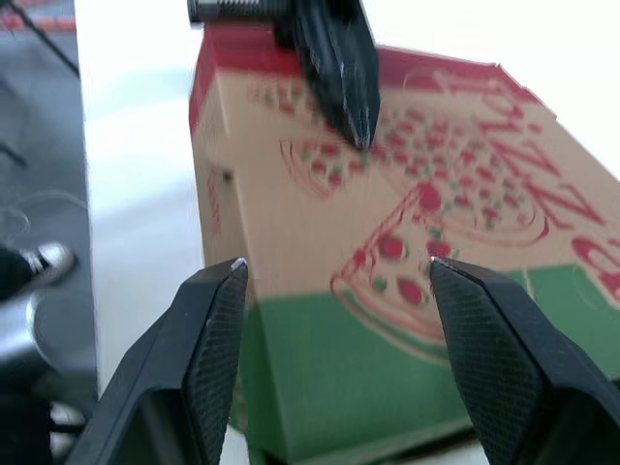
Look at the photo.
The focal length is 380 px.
Input: Is point (122, 180) more than 18 cm from where the picture was taken? Return a boolean.
Output: true
Input: What depth would a depth sensor at the camera report for point (344, 228)?
Output: 14.3 cm
Input: How far away from the viewer does point (480, 432) sit?
Output: 7.7 cm
